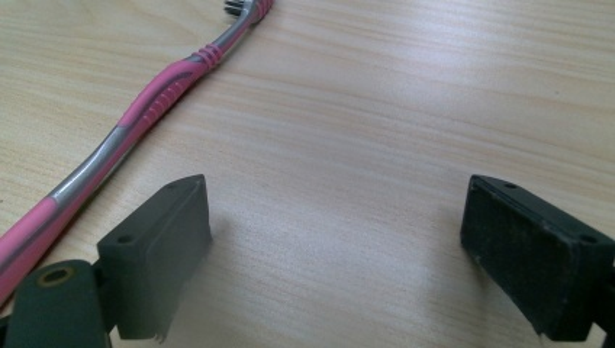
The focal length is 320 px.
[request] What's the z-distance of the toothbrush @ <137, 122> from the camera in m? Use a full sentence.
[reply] The toothbrush @ <137, 122> has a depth from the camera of 0.114 metres.
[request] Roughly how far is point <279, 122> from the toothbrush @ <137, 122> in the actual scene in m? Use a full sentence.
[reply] The estimated distance from the toothbrush @ <137, 122> to point <279, 122> is 0.052 metres.
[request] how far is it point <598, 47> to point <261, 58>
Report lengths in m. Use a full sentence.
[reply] The vector from point <598, 47> to point <261, 58> has a length of 0.156 metres.
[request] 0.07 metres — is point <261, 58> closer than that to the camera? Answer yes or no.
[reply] No
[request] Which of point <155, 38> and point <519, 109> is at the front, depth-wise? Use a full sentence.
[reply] Of point <155, 38> and point <519, 109>, nearest the camera position is point <519, 109>.
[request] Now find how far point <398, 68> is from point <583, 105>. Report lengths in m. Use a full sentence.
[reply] Taking depth into account, point <583, 105> and point <398, 68> are 0.077 metres apart.
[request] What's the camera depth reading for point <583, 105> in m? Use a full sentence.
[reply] From the lens, point <583, 105> is about 0.130 metres away.
